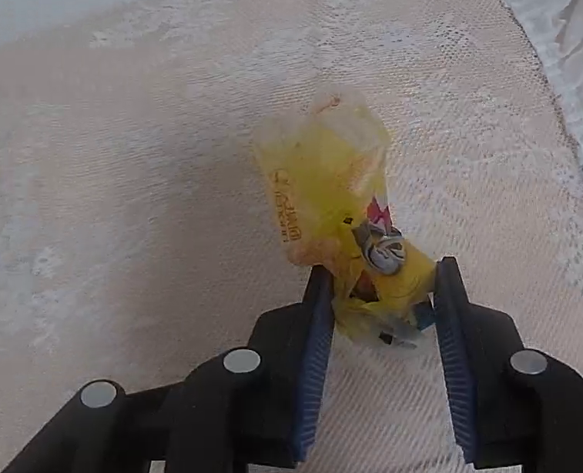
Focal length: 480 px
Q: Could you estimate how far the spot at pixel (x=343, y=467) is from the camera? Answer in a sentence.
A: The spot at pixel (x=343, y=467) sits 0.174m from the camera.
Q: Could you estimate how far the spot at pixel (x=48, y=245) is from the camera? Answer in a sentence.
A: The spot at pixel (x=48, y=245) sits 0.244m from the camera.
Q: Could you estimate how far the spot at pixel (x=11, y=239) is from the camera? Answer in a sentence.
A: The spot at pixel (x=11, y=239) sits 0.253m from the camera.
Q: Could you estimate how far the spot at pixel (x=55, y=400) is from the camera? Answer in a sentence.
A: The spot at pixel (x=55, y=400) sits 0.213m from the camera.
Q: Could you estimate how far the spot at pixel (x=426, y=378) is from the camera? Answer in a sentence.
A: The spot at pixel (x=426, y=378) sits 0.179m from the camera.
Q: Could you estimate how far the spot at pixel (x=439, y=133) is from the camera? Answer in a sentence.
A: The spot at pixel (x=439, y=133) sits 0.215m from the camera.
